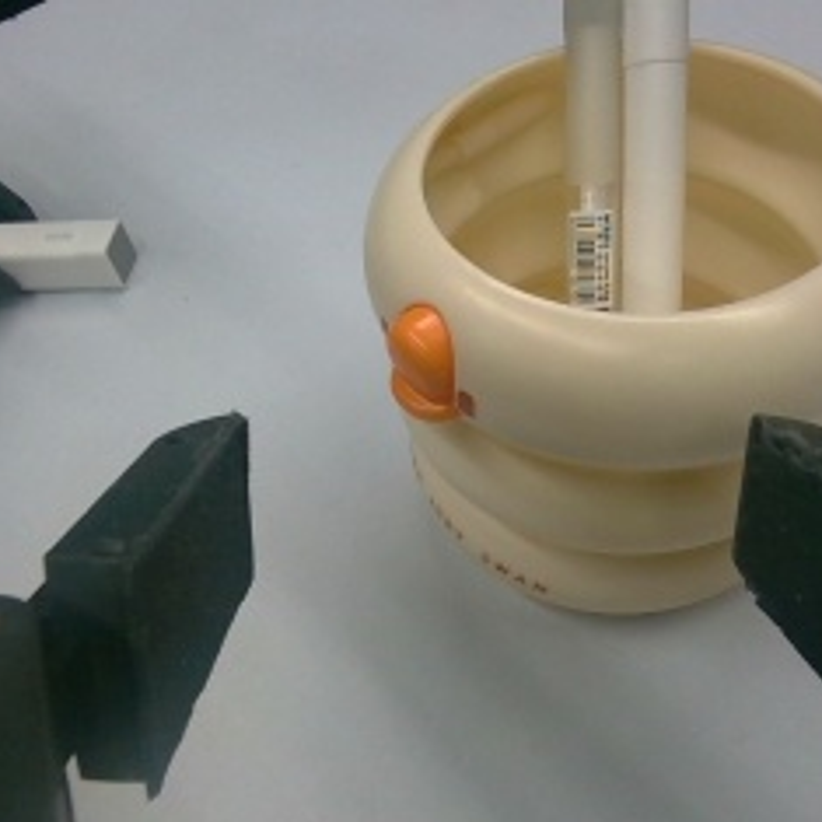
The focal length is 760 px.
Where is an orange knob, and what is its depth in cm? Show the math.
Pixel: (417, 362)
Edges: (415, 305), (426, 420)
Apparent size = √((426 - 415)² + (420 - 305)²) = 116 px
True size ≈ 2.1 cm
Distance = focal length × true size / apparent size = 760 × 2.1 / 116 = 13.8 cm
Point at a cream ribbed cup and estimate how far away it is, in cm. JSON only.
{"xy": [648, 351], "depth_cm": 11.3}
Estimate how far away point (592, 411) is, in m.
0.118
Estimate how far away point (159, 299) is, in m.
0.277
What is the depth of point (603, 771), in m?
0.168
